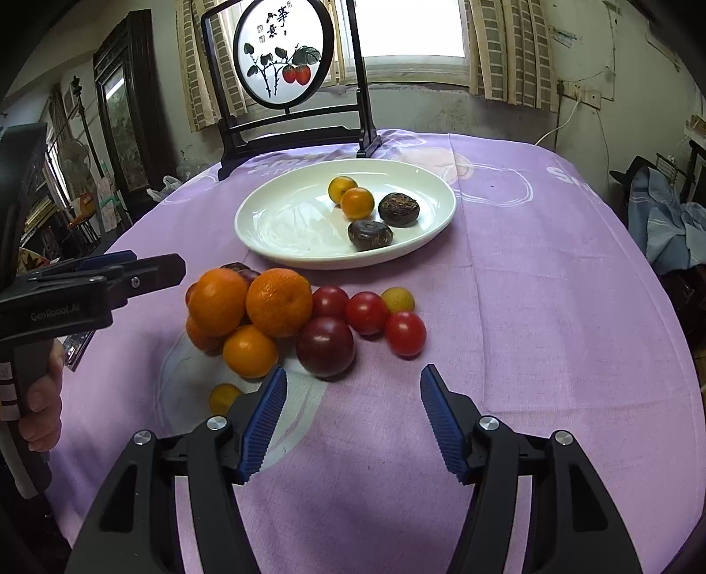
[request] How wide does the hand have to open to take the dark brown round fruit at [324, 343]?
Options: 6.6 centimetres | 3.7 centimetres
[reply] 3.7 centimetres
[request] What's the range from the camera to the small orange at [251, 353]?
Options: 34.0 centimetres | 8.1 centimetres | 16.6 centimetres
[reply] 16.6 centimetres
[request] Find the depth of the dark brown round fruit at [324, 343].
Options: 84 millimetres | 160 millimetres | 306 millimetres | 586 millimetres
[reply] 160 millimetres
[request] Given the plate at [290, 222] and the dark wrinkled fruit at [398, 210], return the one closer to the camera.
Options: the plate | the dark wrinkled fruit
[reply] the dark wrinkled fruit
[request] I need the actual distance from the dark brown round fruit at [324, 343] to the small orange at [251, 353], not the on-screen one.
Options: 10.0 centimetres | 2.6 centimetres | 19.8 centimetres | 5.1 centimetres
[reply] 5.1 centimetres
